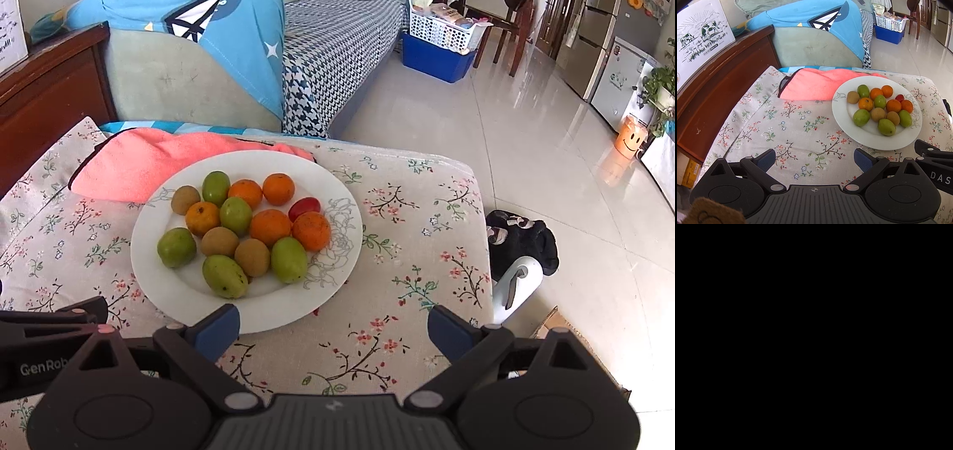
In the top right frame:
estimated depth of the white plate at (849,124) - 9.3 inches
point (758,69) / the white plate at (849,124) distance - 13.3 inches
closer to camera (point (796,172) vs the folded pink towel at (811,84)) - point (796,172)
estimated depth of point (758,69) - 14.9 inches
the dark wooden cabinet at (720,72) distance from viewpoint - 9.7 inches
farther of point (857,106) and point (810,197) - point (857,106)
